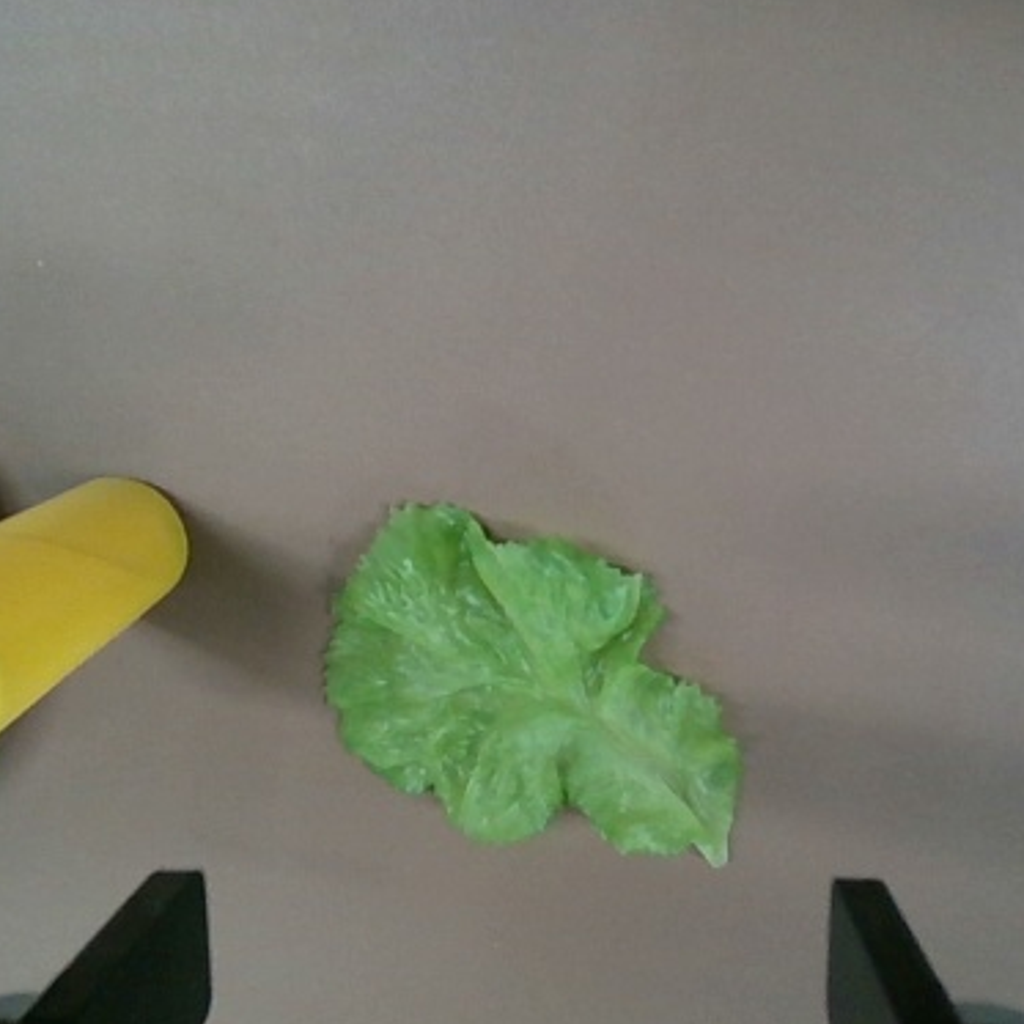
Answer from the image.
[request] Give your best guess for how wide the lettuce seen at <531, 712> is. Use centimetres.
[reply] Looks like 14.4 cm.
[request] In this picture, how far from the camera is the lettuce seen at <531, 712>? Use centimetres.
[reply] Somewhere near 37.3 cm.
